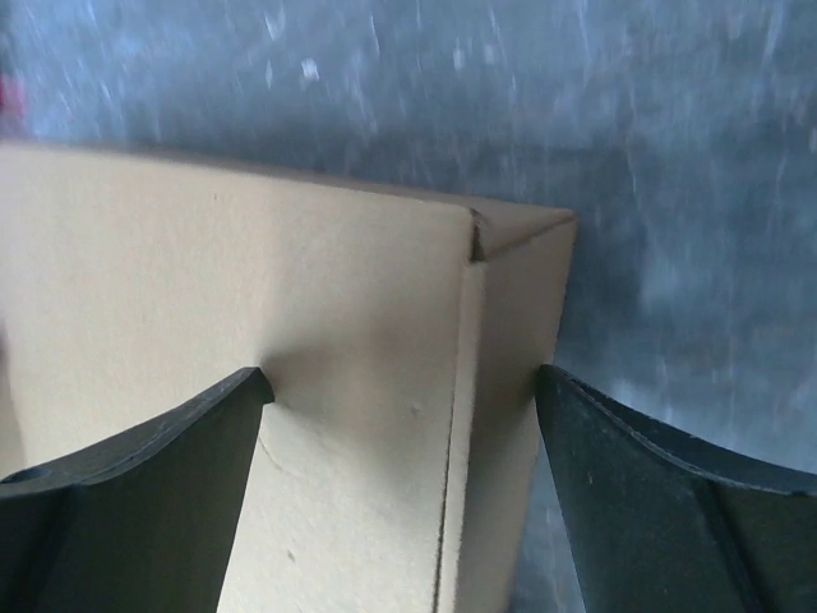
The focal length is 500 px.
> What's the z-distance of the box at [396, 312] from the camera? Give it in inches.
Around 4.5 in
